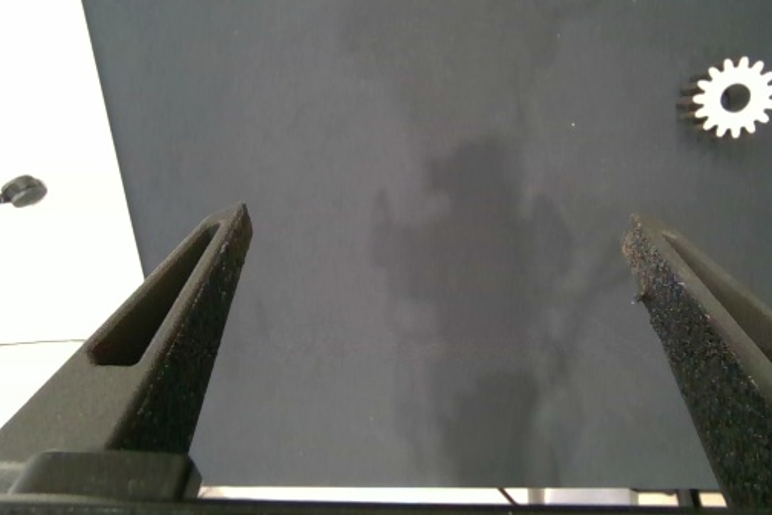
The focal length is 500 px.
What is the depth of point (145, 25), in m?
0.335
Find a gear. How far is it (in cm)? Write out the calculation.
Pixel: (737, 81)
Opposite edges: (708, 74), (764, 123)
Size in pixels = √((764 - 708)² + (123 - 74)²) = 74 px
Real size ≈ 4.1 cm
Distance = focal length × real size / size in pixels = 500 × 4.1 / 74 = 27.7 cm
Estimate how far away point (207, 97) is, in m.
0.339
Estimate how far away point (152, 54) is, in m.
0.339
